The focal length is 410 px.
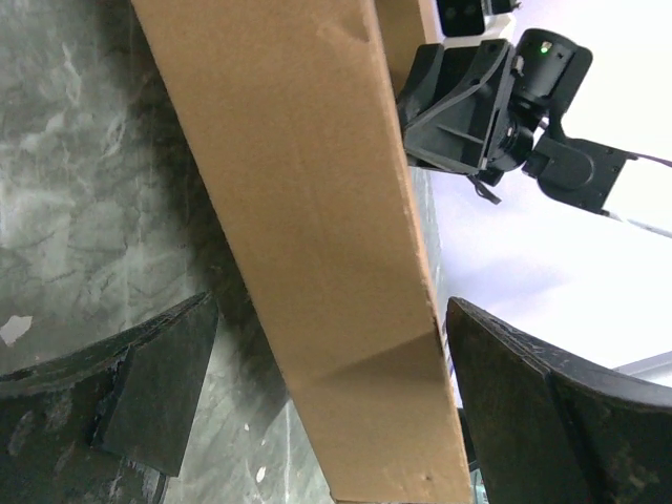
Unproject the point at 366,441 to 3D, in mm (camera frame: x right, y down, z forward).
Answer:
(13, 74, 163)

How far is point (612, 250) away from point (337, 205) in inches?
25.21

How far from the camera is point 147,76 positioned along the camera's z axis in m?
0.17

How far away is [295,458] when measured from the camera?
239 millimetres

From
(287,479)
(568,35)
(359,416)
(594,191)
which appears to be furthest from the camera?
(568,35)

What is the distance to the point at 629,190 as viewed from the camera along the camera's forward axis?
348 mm

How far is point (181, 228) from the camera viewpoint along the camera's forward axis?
177 millimetres

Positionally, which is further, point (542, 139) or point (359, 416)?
point (542, 139)

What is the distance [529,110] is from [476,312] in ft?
1.07

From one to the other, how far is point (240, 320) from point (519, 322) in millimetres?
619

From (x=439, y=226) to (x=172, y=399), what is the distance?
63.0 cm

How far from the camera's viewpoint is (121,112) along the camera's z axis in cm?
15.4

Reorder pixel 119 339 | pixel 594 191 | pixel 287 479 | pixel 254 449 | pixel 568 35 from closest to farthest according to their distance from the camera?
pixel 119 339 → pixel 254 449 → pixel 287 479 → pixel 594 191 → pixel 568 35

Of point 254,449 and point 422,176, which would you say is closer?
point 254,449

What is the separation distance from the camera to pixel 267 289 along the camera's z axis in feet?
0.46

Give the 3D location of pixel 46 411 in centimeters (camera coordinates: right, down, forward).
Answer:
(-4.1, 2.2, 5.8)

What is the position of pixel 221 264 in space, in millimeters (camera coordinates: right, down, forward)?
(-54, 4, 197)

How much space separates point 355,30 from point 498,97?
243 millimetres

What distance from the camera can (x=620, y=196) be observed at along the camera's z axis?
352 millimetres

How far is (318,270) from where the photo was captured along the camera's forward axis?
0.440ft

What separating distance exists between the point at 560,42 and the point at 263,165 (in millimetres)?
357

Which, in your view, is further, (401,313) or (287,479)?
(287,479)

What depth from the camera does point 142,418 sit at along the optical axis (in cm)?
8.9
